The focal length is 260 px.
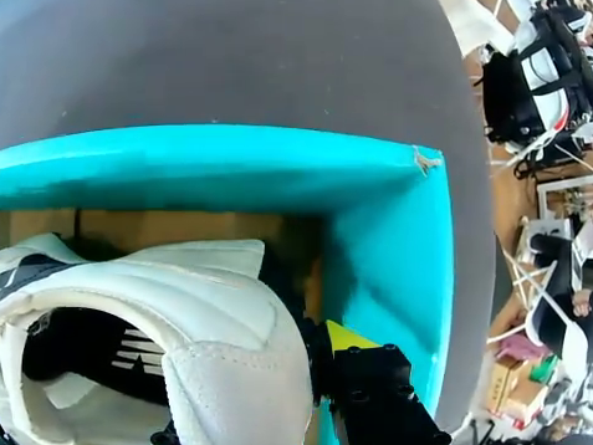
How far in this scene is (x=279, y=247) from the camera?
0.206m

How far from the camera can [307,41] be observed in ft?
0.740

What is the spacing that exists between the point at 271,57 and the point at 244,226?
0.163 meters

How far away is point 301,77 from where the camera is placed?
222 mm

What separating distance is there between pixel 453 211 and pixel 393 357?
0.224 metres

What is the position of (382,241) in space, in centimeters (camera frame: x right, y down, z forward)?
(4.0, 0.9, 11.9)

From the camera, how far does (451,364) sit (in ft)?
0.795

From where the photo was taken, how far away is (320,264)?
0.696 feet

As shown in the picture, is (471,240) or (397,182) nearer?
(397,182)

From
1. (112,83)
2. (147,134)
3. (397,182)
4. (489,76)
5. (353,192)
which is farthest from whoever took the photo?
(489,76)

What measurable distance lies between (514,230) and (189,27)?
188.1cm

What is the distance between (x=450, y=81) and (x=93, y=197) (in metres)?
0.391

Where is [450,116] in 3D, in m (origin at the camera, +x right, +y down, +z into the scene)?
(0.184, -0.128, 0.258)

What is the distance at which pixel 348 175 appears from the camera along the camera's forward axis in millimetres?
92

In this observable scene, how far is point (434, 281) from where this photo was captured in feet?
0.271

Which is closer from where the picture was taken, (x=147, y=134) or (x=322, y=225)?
(x=147, y=134)

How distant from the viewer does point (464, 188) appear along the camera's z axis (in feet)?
0.835

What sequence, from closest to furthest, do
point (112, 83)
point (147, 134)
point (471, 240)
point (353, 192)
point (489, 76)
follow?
1. point (147, 134)
2. point (353, 192)
3. point (112, 83)
4. point (471, 240)
5. point (489, 76)

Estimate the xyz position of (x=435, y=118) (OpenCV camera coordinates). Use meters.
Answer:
(0.157, -0.118, 0.252)

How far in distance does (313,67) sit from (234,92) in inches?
3.23

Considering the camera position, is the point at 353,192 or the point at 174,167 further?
the point at 353,192

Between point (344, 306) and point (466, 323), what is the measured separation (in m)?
0.202

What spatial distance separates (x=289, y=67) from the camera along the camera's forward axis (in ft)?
0.721
